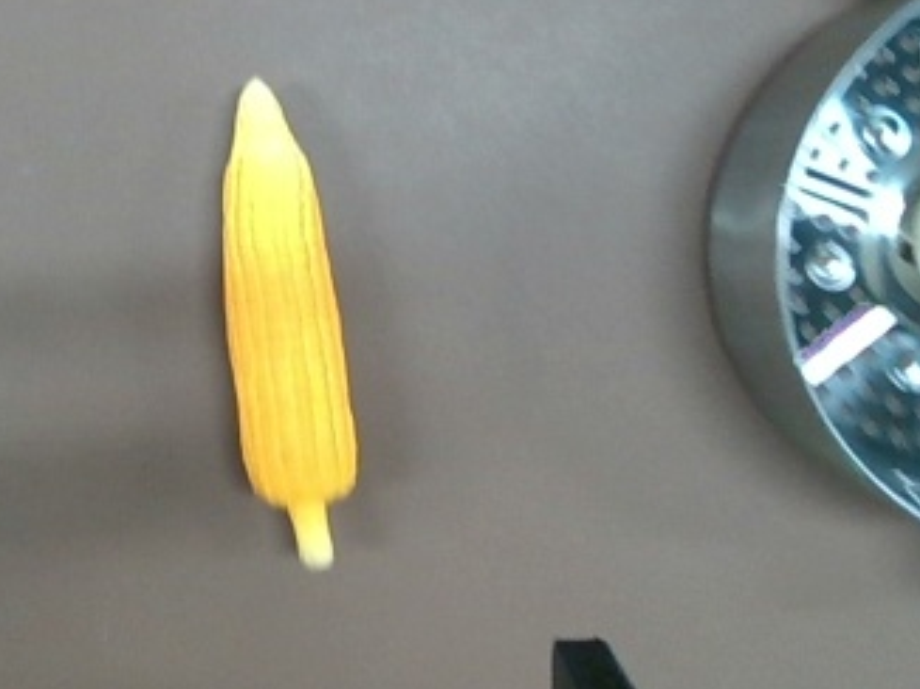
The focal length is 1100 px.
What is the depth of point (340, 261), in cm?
49.0
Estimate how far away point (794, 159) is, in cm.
41.5
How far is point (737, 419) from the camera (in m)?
0.495
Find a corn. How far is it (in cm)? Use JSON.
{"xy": [294, 424], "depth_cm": 45.3}
